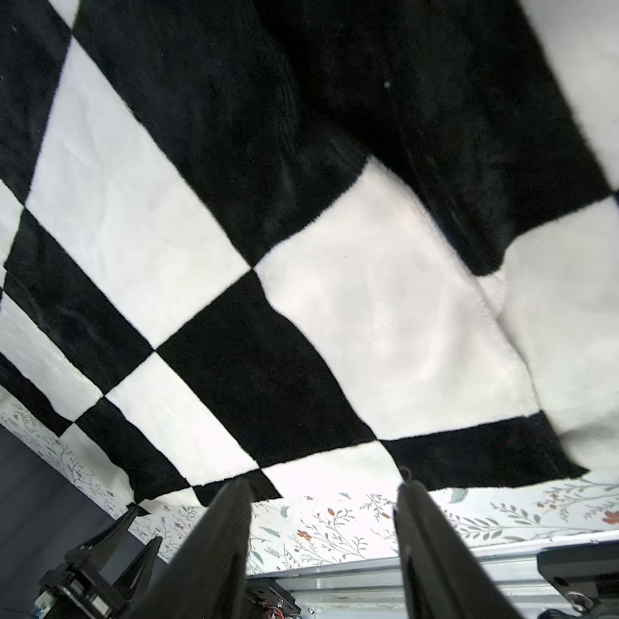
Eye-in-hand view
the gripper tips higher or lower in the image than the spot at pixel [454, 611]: higher
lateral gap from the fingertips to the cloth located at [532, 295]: 0.093m right
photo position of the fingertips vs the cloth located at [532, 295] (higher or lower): lower
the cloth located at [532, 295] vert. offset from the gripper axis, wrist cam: 0.020m up
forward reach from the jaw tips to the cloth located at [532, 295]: 0.084m
